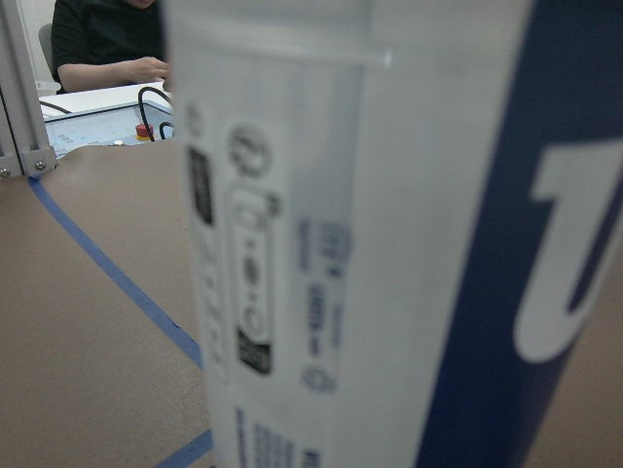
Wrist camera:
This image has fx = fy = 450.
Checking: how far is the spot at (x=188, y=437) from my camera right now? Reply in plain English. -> The camera is separated from the spot at (x=188, y=437) by 22.8 cm.
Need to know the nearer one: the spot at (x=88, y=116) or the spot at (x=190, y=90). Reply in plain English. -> Of the spot at (x=88, y=116) and the spot at (x=190, y=90), the camera is closer to the spot at (x=190, y=90).
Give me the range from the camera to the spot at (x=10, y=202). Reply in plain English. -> The estimated depth of the spot at (x=10, y=202) from the camera is 41.8 cm.
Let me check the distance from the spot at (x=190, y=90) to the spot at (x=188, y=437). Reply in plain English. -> Measured point to point, the spot at (x=190, y=90) and the spot at (x=188, y=437) are 18.7 cm apart.
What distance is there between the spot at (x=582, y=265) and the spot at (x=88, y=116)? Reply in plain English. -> In the real scene, the spot at (x=582, y=265) and the spot at (x=88, y=116) are separated by 93.9 cm, point to point.
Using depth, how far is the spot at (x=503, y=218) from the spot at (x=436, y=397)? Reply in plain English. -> Going straight from the spot at (x=503, y=218) to the spot at (x=436, y=397) covers 4.4 cm.
